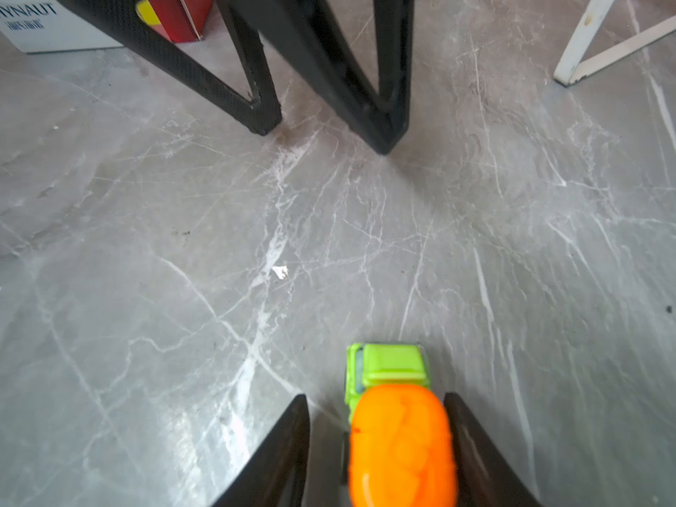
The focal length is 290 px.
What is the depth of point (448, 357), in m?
0.11
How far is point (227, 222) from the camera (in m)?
0.14
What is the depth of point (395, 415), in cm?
7.8
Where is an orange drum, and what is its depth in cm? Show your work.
Location: (401, 446)
Opposite edges: (350, 445), (451, 445)
Span in pixels = 451 - 350 = 101 px
Actual span: about 2.7 cm
Depth = focal length * actual span / span in pixels = 290 * 2.7 / 101 = 7.8 cm
